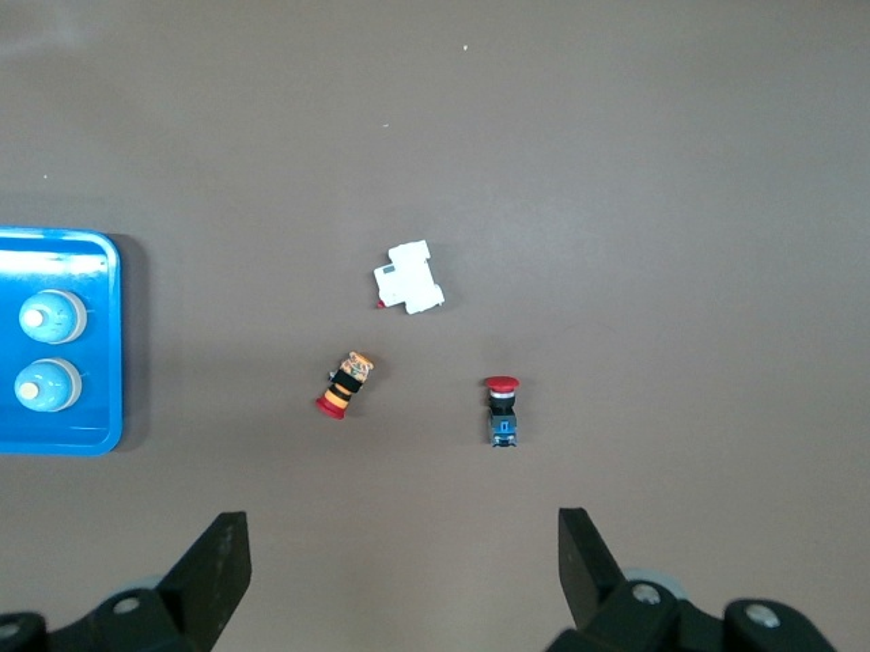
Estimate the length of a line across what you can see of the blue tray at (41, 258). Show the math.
Physical span ≈ 26.1 cm
Opposite edges: (61, 230), (61, 454)
Span in the image = 454 - 230 = 224 px
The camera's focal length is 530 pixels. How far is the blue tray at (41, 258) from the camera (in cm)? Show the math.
Distance = focal length * physical span / span in the image = 530 * 26.1 / 224 = 61.8 cm
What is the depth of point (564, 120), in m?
0.612
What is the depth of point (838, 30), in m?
0.604
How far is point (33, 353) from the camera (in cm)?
63.0
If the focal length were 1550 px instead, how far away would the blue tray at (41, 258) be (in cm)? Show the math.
Distance = focal length * physical span / span in the image = 1550 * 26.1 / 224 = 180.6 cm
